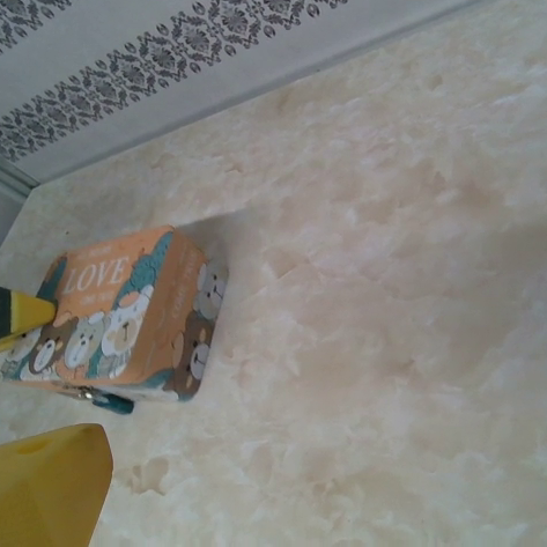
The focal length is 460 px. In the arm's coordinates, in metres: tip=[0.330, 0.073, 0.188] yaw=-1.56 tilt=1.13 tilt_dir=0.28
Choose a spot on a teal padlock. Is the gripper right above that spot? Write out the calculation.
Teal padlock: pixel (113, 400)
Where the gripper would land: (512, 525)
Gap right in the picture ~ -0.300 m
Gap up in the picture ~ 0.109 m
Picture right, in the arm's axes = (cos(yaw), sin(yaw)) = (cos(-1.56), sin(-1.56)) = (0.011, -1.000)
Picture up, in the arm's axes = (-sin(yaw), cos(yaw)) = (1.000, 0.011)
Move = gap right * picture right + gap up * picture up = -0.300 * (0.011, -1.000) + 0.109 * (1.000, 0.011) = (0.106, 0.301) m
New position = tip + move = (0.330, 0.073) + (0.106, 0.301) = (0.436, 0.374) m
Length of the move = sqrt(0.106**2 + 0.301**2) = 0.319 m
Lined up (within 0.02 m)? 0.319 >= 0.02, so no
